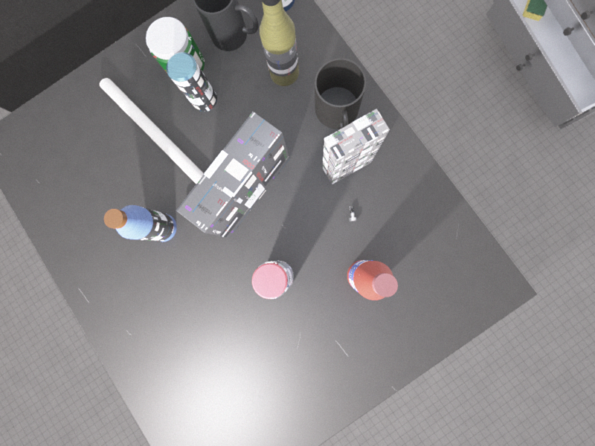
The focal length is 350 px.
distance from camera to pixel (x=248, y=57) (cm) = 73.7
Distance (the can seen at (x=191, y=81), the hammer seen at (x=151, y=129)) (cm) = 15.7
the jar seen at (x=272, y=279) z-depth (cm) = 56.1
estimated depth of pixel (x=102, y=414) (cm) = 152.1
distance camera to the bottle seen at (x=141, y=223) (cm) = 58.0
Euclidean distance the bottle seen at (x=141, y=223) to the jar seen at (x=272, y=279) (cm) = 23.5
